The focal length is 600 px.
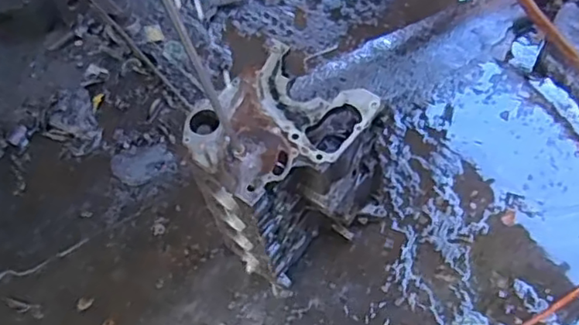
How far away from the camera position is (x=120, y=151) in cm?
165.7

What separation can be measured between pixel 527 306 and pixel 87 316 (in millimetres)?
1016

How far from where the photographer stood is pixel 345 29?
6.086 feet

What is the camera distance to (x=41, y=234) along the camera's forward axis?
1.54m

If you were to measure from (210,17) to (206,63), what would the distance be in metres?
0.22

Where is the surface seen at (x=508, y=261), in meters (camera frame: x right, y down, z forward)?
(0.508, 0.229, 1.395)

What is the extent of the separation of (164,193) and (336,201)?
55.2 centimetres

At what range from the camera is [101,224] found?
60.57 inches

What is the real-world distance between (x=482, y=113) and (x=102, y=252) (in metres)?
1.06

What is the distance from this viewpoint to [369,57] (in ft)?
5.78

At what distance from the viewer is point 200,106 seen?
1.75m

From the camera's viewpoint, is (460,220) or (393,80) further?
(393,80)

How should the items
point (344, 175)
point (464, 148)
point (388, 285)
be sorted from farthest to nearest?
point (464, 148)
point (388, 285)
point (344, 175)

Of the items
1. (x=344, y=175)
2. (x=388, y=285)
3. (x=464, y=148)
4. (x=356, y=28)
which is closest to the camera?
(x=344, y=175)

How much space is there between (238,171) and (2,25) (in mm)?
1260

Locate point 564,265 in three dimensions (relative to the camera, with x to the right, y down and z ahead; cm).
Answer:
(63.1, 23.5, 137.6)

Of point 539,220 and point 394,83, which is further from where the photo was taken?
point 394,83

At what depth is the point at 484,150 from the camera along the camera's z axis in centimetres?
156.9

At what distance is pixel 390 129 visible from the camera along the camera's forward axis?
1617 millimetres

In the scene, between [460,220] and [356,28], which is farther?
[356,28]

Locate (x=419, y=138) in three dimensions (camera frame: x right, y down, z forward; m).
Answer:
(0.349, -0.065, 1.605)

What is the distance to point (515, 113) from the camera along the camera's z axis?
161.6cm

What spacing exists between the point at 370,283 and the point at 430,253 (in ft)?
0.54
